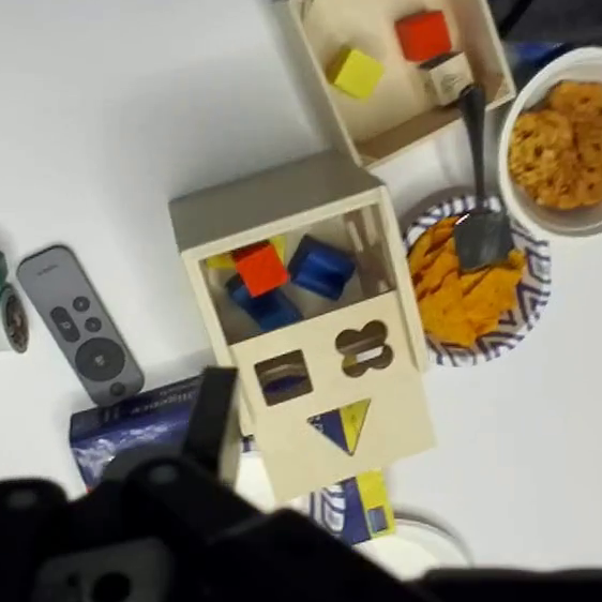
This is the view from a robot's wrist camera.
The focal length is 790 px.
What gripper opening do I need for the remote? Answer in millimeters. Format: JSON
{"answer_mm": 47}
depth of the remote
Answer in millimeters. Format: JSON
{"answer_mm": 629}
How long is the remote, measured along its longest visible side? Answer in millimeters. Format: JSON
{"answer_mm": 139}
